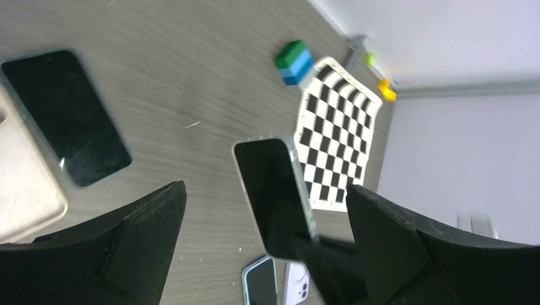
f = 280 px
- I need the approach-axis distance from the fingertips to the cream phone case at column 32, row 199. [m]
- 0.064 m
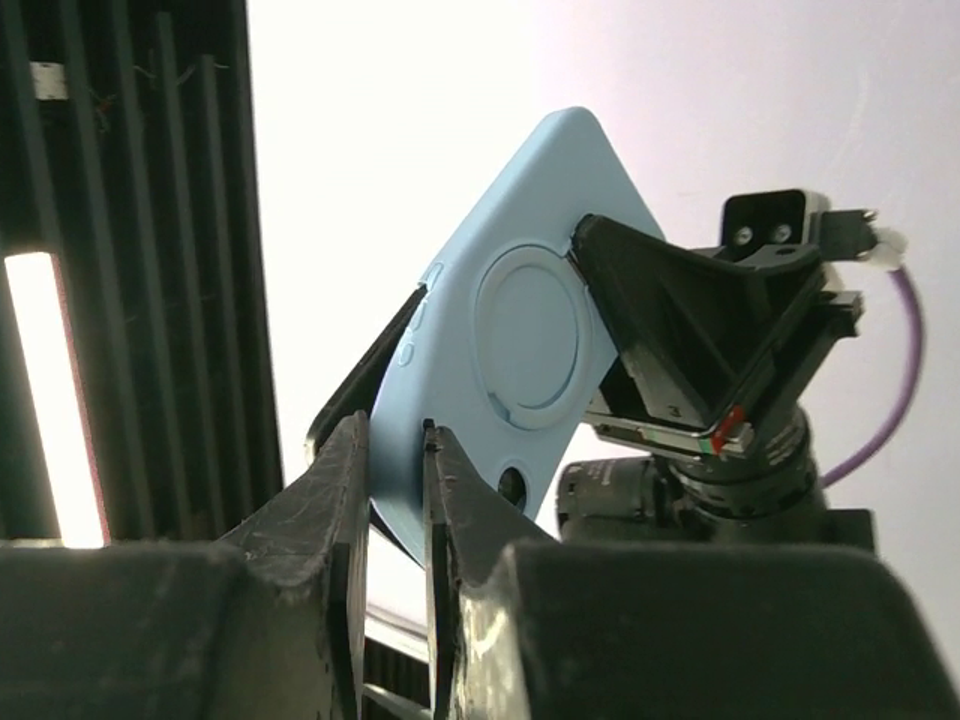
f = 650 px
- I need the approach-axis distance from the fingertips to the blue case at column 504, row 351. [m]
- 0.037 m
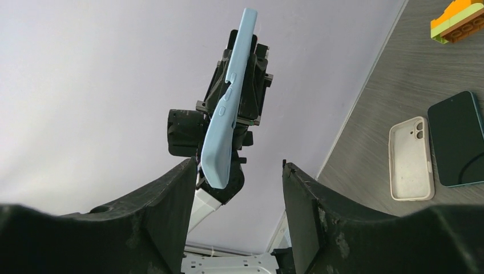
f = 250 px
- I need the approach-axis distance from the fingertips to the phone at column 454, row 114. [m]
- 0.197 m
